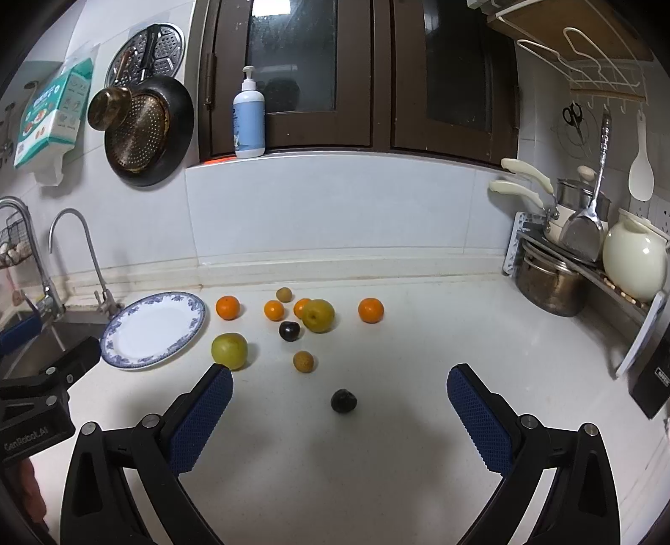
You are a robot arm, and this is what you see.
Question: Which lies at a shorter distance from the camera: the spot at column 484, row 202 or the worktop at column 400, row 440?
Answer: worktop at column 400, row 440

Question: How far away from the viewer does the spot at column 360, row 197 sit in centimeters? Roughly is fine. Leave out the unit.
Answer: 47

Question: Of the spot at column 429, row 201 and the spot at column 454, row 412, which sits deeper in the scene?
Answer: spot at column 429, row 201

